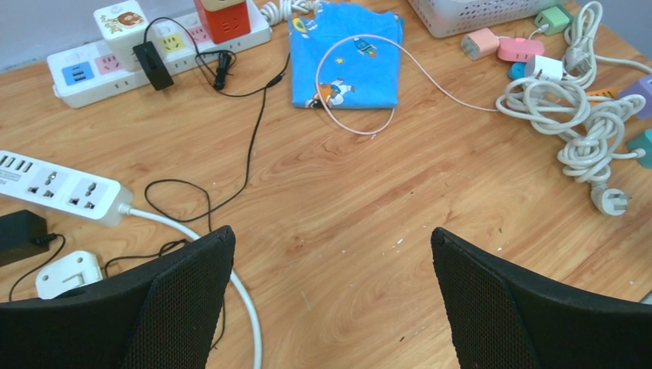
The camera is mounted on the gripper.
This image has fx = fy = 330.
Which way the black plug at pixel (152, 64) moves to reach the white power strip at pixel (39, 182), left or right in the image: left.
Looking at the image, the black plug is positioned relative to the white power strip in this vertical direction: up.
